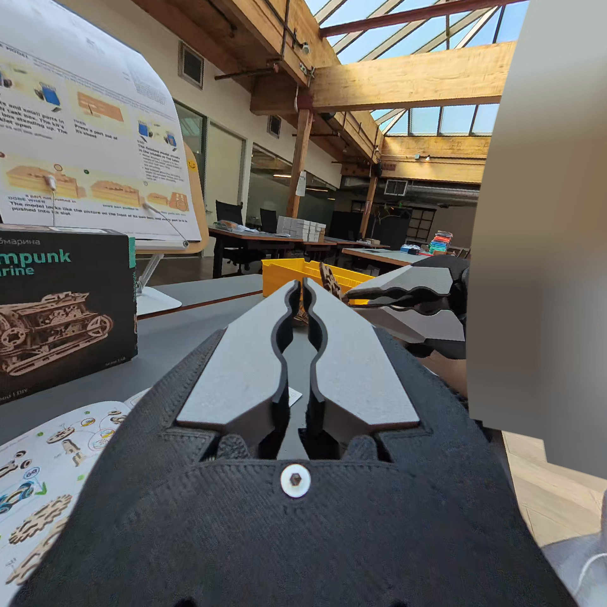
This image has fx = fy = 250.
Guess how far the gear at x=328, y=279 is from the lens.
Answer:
19.4cm
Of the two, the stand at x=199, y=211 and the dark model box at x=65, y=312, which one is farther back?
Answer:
the stand
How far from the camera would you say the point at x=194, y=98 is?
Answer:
405.4cm
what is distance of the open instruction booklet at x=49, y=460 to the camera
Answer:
19.8cm
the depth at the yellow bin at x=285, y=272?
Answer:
66.1cm
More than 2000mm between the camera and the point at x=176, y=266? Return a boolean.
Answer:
true
